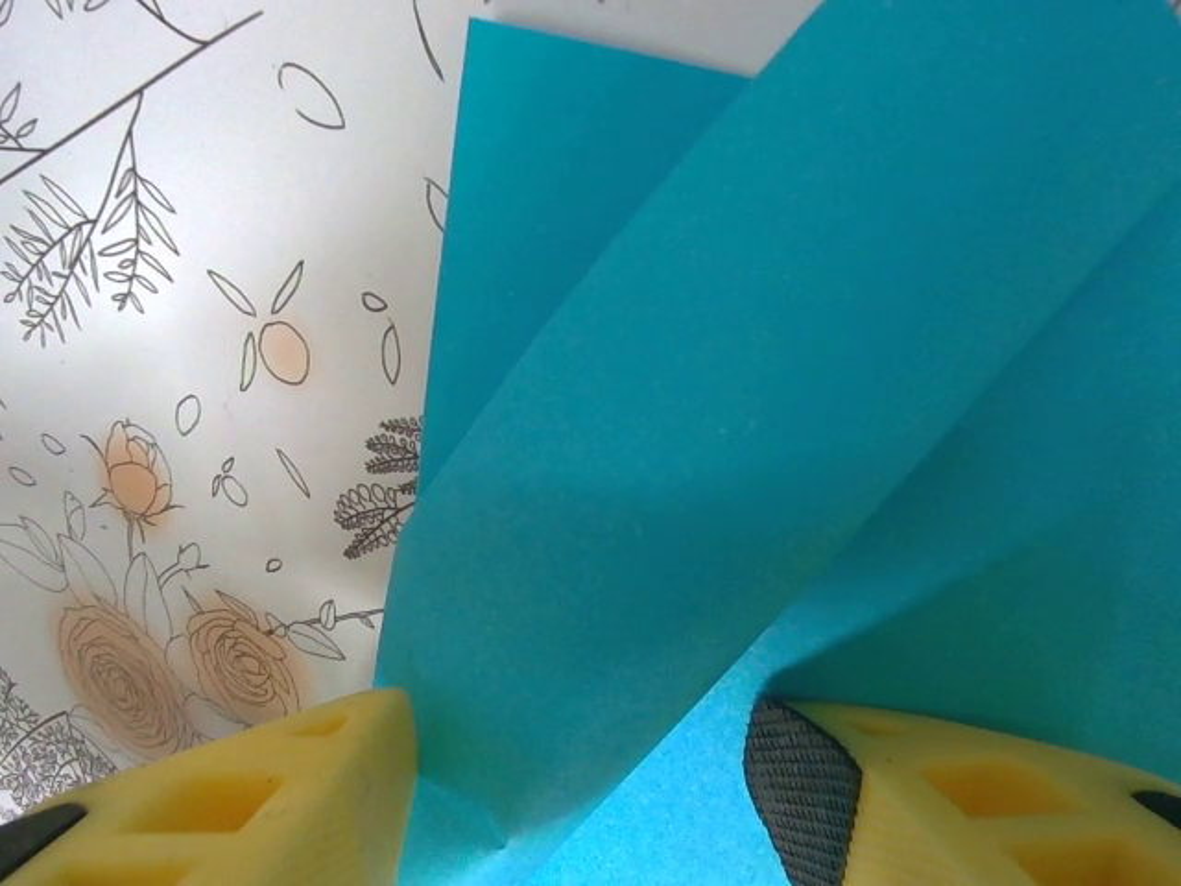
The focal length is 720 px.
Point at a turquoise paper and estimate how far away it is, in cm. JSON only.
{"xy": [855, 248], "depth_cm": 6.3}
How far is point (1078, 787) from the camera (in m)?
0.063
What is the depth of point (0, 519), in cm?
14.8
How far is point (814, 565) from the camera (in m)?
0.075
